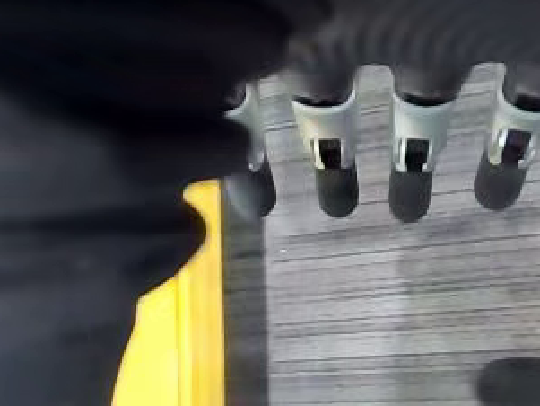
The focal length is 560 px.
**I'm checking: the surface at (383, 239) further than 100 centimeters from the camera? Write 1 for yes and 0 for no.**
0

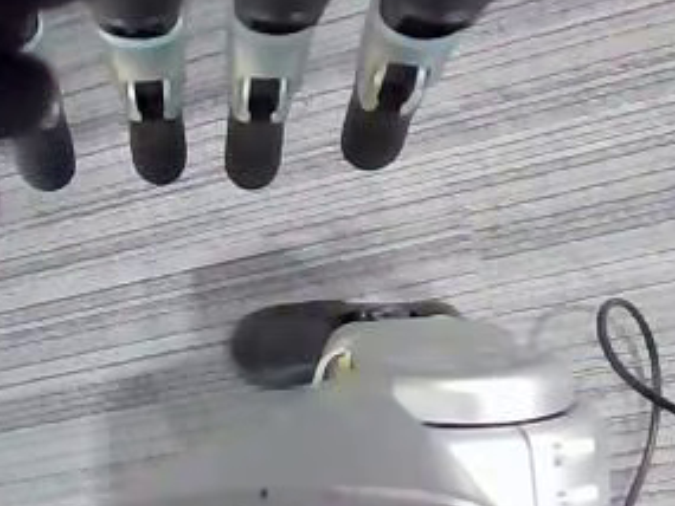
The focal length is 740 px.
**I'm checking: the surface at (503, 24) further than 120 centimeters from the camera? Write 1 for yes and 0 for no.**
0

